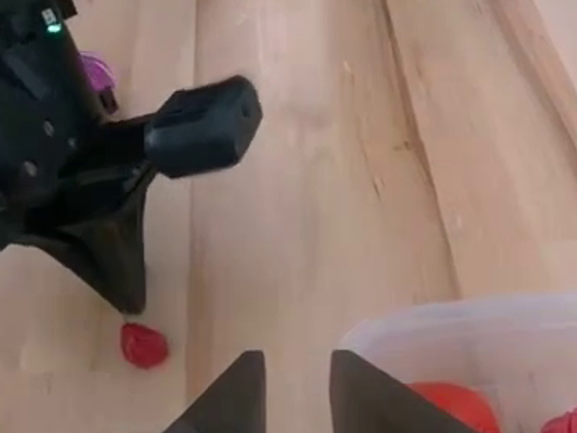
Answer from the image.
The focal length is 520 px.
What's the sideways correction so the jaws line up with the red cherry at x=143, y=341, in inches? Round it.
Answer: left 3
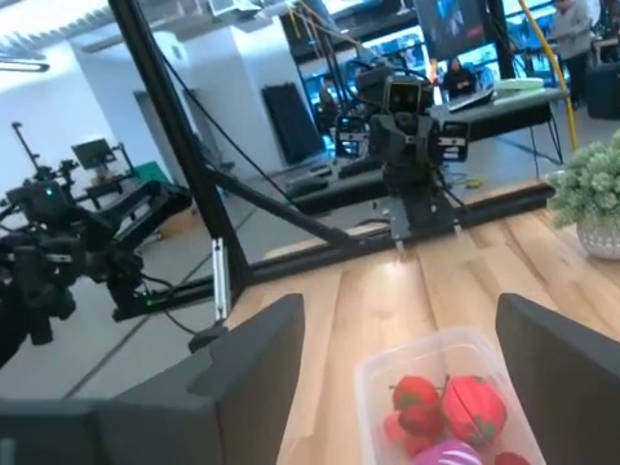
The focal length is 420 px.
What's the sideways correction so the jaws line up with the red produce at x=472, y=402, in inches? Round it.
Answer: right 3
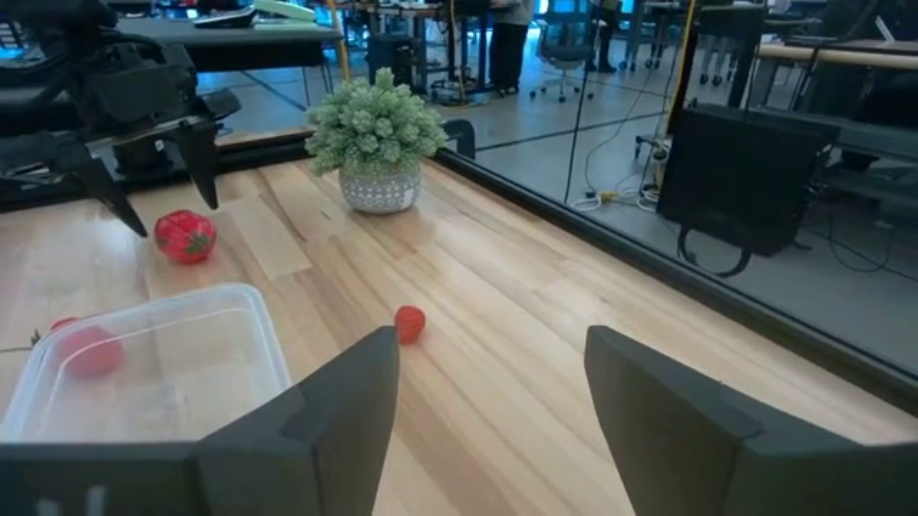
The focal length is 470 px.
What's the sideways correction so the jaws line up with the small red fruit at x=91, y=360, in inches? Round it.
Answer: left 9
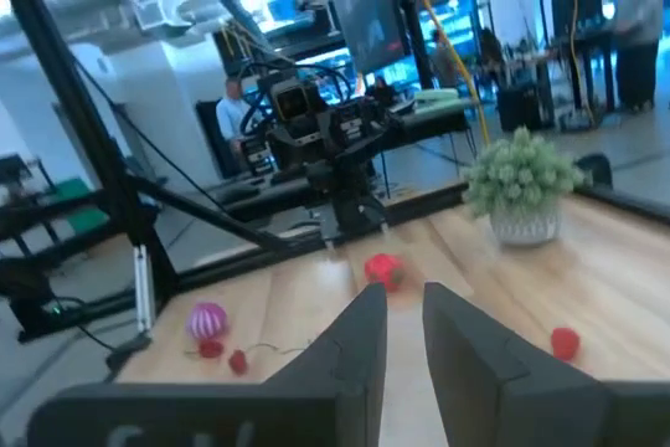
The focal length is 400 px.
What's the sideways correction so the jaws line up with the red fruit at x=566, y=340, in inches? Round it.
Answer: right 6
